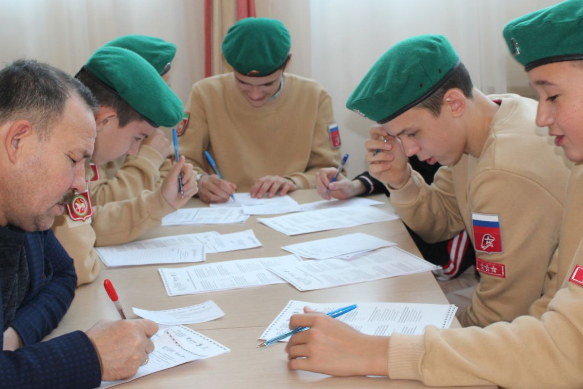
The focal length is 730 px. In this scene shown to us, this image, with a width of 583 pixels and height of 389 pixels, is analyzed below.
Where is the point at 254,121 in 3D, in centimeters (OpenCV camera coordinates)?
(-16, -31, 313)

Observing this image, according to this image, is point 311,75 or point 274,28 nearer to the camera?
point 274,28

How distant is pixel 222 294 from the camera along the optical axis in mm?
1637

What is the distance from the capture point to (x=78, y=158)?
1.31 m

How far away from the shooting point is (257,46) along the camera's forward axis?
2.86m

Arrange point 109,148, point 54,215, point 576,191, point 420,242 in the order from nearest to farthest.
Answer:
point 54,215 < point 576,191 < point 109,148 < point 420,242

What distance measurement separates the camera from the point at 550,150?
5.95ft

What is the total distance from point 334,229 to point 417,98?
0.51 meters

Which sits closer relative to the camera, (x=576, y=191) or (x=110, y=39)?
(x=576, y=191)

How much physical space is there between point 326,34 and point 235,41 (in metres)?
0.86

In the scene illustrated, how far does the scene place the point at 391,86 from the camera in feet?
5.98

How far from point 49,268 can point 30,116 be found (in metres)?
0.50

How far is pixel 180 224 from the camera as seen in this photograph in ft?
7.62

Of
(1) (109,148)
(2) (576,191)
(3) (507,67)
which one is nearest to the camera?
(2) (576,191)

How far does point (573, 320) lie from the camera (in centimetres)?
118

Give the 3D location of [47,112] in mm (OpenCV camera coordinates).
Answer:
(-425, -144, 1263)

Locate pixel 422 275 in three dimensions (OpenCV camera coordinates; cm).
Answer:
(30, 18, 167)

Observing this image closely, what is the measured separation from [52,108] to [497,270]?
1.06 meters

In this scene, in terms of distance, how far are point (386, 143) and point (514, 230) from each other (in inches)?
23.4

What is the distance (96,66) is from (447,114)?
3.19ft

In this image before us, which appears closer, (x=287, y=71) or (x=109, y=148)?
(x=109, y=148)

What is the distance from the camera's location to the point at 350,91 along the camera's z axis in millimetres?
3630

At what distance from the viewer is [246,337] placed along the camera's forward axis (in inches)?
55.0
